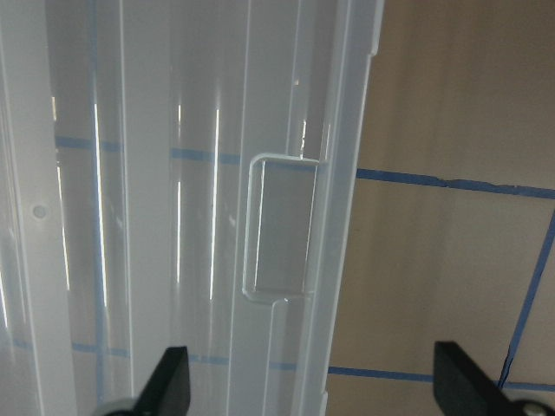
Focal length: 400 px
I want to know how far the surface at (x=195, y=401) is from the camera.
0.489 metres
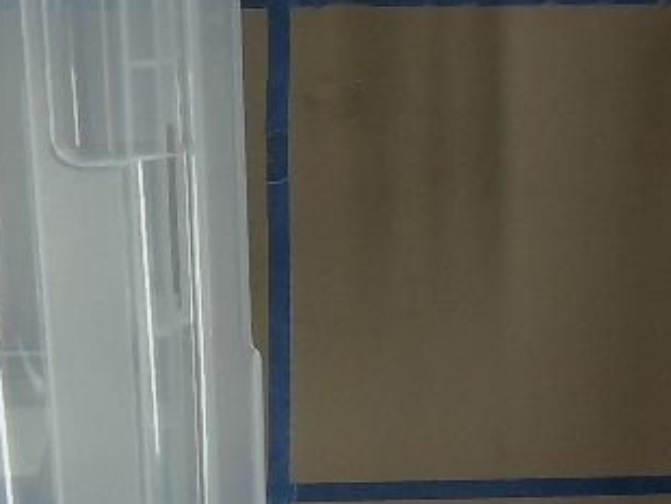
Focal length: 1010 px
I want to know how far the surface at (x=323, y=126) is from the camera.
0.456 metres
